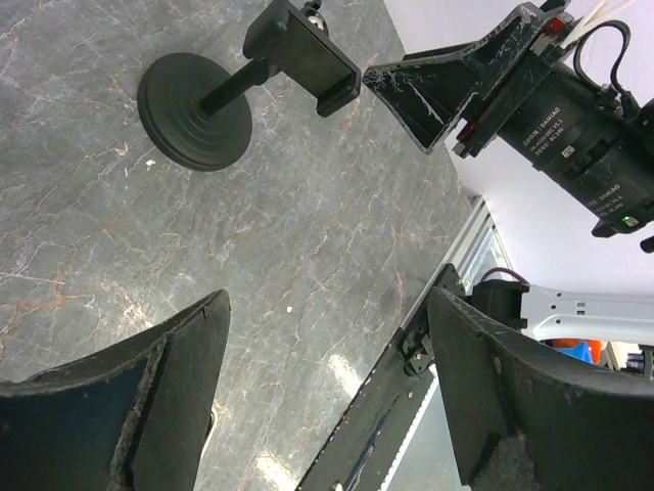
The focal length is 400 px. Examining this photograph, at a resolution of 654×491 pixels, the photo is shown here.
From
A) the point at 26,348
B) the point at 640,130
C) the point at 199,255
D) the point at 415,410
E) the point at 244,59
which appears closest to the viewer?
the point at 640,130

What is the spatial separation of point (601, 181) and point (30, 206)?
38.7 cm

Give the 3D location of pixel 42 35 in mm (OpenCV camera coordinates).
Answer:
(-224, -163, 306)

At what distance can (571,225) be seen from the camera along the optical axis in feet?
2.473

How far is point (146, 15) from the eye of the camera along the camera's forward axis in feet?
1.199

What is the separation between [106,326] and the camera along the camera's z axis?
31.5 centimetres

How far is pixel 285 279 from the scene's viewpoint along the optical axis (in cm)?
44.4

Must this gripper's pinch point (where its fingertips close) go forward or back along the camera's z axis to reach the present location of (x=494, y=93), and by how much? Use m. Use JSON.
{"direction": "forward", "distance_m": 0.092}

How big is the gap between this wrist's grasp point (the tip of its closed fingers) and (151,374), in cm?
7.5

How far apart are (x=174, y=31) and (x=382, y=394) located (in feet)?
1.586

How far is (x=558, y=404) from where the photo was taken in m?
0.064

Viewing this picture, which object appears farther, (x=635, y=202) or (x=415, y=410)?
(x=415, y=410)

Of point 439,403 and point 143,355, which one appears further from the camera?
point 439,403

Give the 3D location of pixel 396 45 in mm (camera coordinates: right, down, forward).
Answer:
(106, -332, 658)

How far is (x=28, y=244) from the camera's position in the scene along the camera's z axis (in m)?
0.285

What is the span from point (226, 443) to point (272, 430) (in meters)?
0.053

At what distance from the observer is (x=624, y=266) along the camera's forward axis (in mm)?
749

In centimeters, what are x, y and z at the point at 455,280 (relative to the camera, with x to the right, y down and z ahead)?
(20.7, 5.7, 67.9)

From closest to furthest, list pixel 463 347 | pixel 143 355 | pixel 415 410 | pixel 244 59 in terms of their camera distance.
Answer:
1. pixel 143 355
2. pixel 463 347
3. pixel 244 59
4. pixel 415 410

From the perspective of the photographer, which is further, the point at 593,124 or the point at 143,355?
the point at 593,124

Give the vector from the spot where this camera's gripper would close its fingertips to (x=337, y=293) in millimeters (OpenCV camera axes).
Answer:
(8, 38, 348)

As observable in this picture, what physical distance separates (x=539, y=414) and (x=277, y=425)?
1.282ft

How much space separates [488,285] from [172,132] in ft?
1.414

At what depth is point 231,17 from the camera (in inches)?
16.98

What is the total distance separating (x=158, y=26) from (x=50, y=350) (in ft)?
0.977

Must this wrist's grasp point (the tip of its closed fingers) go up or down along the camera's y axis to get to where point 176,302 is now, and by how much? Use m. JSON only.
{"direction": "down", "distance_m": 0.031}

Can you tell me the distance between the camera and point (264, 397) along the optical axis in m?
0.408
